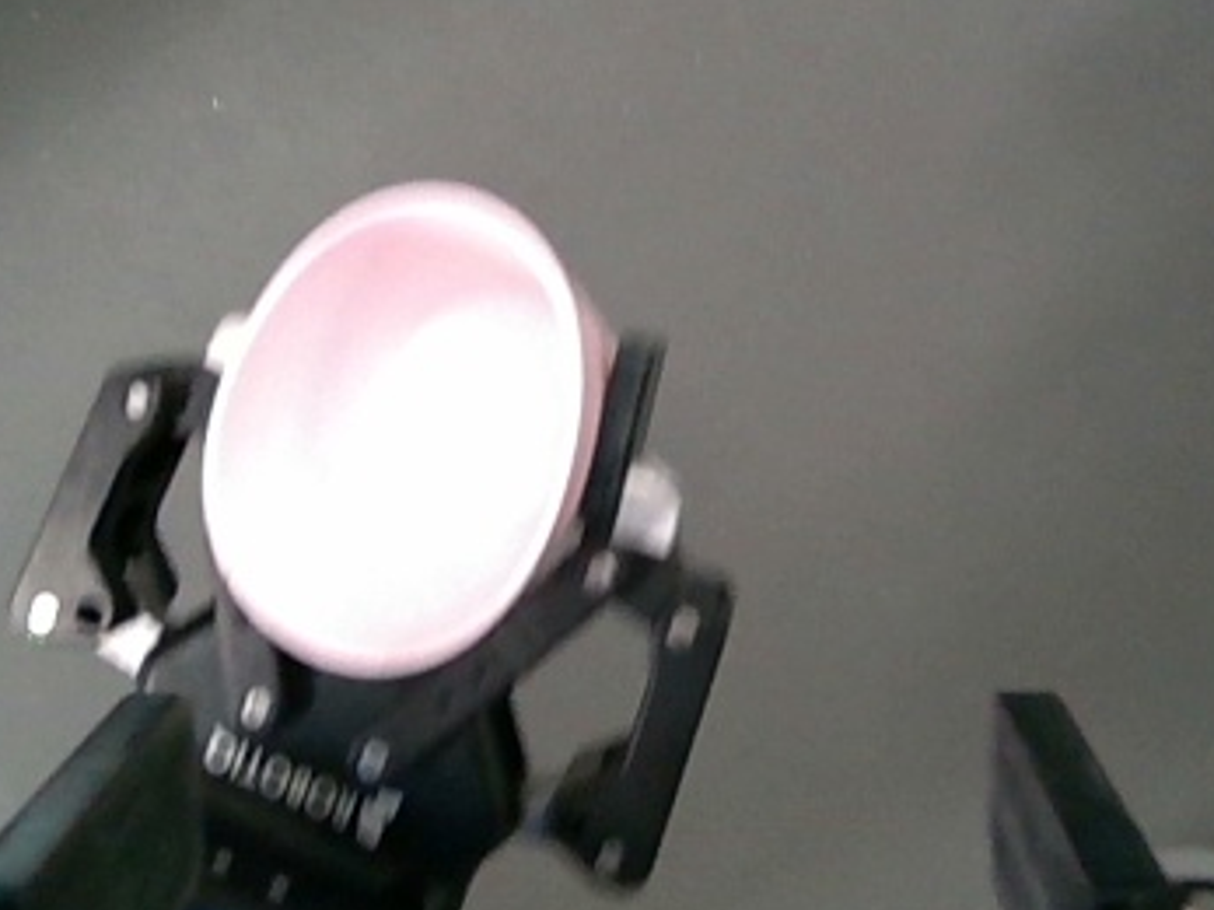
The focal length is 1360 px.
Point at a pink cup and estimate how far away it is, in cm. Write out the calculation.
Location: (404, 425)
Edges: (235, 597), (562, 270)
Span in pixels = √((562 − 235)² + (597 − 270)²) = 462 px
True span ≈ 7.8 cm
Distance = focal length × true span ÷ span in pixels = 1360 × 7.8 ÷ 462 = 23.0 cm
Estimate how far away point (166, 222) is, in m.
0.707
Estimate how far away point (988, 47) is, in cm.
62.0
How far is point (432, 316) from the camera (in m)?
0.246
